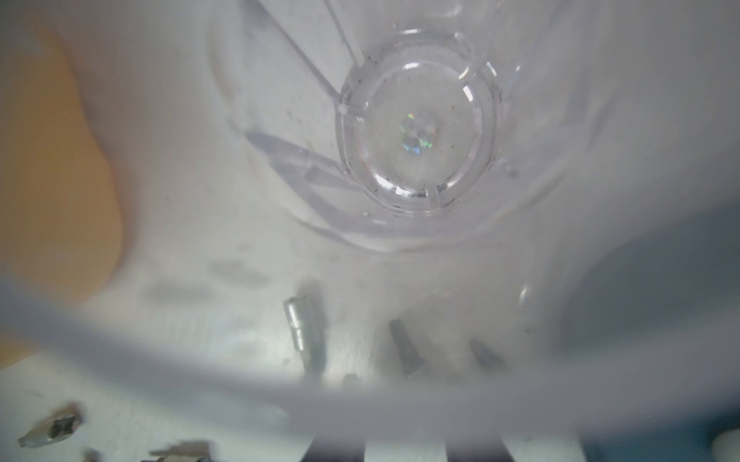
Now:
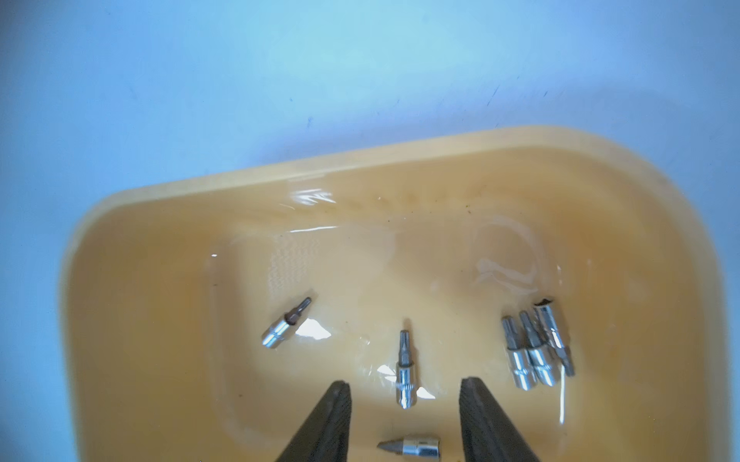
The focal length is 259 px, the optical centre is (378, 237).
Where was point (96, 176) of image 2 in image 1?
out of view
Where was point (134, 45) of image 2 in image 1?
out of view
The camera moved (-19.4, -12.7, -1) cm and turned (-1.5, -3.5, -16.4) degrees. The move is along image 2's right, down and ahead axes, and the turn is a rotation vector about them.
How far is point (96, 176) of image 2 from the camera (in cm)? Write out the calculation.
In image 1: out of view, so can't triangulate
Depth by eye ~ 19.7 cm
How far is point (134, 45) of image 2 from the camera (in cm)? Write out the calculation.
In image 1: out of view, so can't triangulate
Depth by eye ~ 18.8 cm
